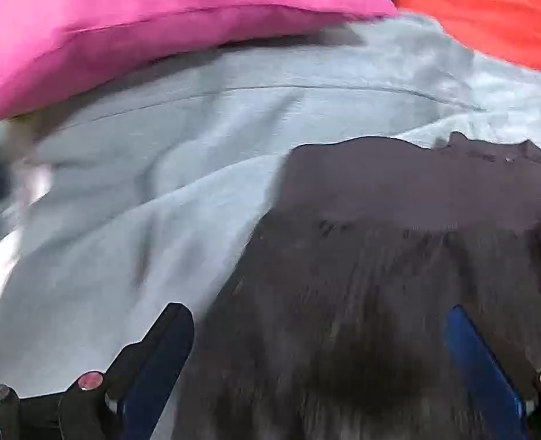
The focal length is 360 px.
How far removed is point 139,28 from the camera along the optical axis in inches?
8.39

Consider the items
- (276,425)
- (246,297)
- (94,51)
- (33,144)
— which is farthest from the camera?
(33,144)

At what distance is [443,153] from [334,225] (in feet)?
0.380

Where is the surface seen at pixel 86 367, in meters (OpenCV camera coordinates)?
(-0.122, 0.094, 0.195)

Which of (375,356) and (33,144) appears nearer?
(375,356)

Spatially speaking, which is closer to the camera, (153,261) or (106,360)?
(106,360)

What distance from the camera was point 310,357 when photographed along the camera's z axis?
0.493ft

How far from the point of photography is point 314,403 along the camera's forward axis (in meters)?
0.137

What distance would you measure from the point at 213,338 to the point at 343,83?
0.236 m

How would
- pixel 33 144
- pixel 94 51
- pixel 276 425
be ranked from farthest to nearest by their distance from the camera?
pixel 33 144 → pixel 94 51 → pixel 276 425

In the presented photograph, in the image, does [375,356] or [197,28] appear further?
[197,28]

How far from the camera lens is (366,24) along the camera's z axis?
1.083 feet

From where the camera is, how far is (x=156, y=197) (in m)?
0.276

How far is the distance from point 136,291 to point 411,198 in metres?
0.189

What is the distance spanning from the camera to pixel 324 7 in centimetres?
24.1

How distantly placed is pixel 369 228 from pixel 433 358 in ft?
0.267

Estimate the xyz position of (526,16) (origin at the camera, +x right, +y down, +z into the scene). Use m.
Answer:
(0.406, -0.335, 0.399)

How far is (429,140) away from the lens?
0.917 ft

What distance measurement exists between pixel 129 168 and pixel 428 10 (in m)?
0.469

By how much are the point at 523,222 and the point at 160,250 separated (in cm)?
24.2

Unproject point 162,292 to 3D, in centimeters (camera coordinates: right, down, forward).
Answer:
(-7.1, 4.7, 22.3)

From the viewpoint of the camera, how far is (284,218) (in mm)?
207

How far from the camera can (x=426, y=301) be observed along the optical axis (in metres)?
0.159
